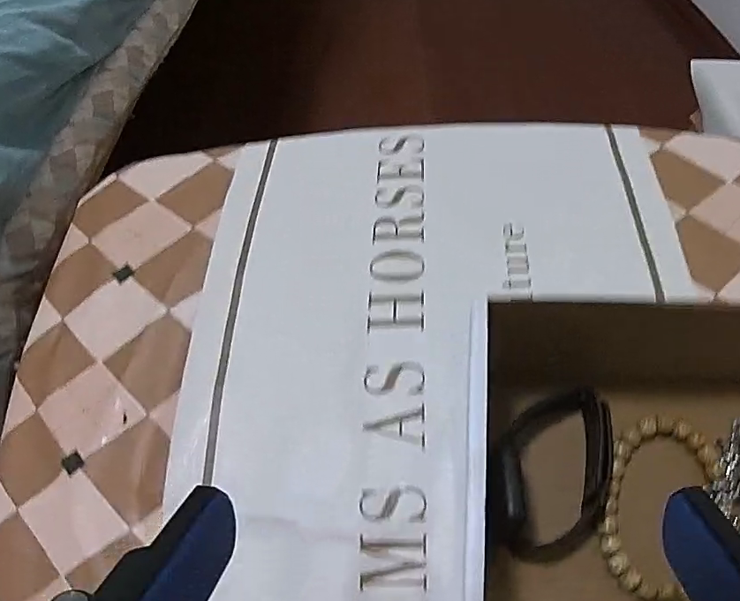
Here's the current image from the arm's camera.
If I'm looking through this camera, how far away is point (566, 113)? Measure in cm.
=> 100.6 cm
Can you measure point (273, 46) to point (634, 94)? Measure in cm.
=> 88.0 cm
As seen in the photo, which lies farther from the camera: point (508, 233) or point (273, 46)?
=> point (273, 46)
